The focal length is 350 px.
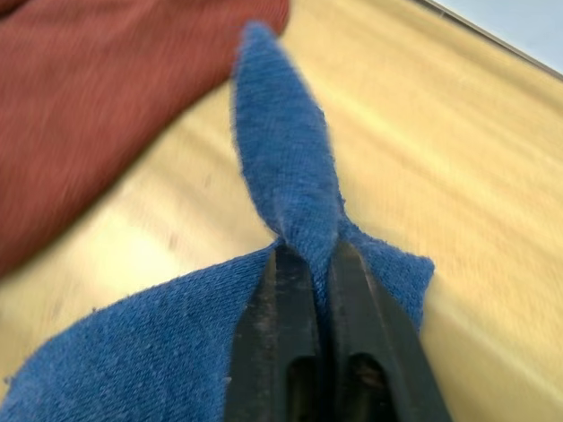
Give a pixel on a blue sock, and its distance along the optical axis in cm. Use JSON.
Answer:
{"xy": [289, 177], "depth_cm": 9.4}

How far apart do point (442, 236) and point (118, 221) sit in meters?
0.109

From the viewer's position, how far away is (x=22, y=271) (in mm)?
109

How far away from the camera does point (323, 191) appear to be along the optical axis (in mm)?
93

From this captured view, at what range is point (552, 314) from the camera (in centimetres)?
10.8

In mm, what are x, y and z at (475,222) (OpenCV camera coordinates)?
(68, 4, 122)

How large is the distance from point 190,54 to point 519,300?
147mm

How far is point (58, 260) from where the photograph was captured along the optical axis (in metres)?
0.110

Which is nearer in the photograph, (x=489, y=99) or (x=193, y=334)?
(x=193, y=334)

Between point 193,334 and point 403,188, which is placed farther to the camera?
point 403,188

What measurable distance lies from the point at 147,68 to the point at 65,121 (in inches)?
1.44

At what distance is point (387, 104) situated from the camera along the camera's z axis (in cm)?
14.0

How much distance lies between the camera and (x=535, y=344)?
10.5 cm

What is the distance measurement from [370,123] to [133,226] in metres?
0.095

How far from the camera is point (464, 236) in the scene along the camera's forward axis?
119 millimetres

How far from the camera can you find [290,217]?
0.089 metres

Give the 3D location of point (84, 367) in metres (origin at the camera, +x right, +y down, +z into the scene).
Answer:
(-0.045, 0.036, 0.078)
